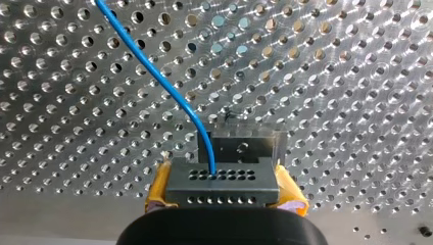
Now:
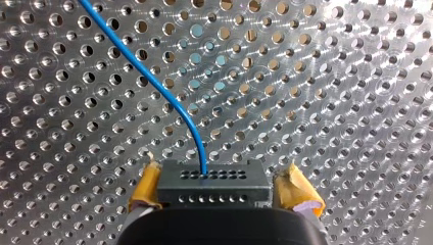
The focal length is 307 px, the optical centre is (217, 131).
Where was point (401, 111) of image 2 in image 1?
out of view
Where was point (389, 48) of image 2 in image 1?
out of view
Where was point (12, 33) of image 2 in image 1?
out of view
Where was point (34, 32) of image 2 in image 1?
out of view
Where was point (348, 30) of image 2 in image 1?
out of view
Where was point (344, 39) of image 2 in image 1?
out of view
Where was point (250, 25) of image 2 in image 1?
out of view
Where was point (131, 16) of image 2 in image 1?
out of view
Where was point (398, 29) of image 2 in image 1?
out of view
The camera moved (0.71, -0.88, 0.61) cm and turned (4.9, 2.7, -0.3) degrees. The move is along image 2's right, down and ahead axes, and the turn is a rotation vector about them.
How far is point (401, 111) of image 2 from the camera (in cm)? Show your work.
Same point in image 1: out of view, so can't triangulate
Estimated depth ≈ 28.3 cm
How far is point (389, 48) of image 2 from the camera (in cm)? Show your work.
Same point in image 1: out of view, so can't triangulate
Estimated depth ≈ 26.1 cm
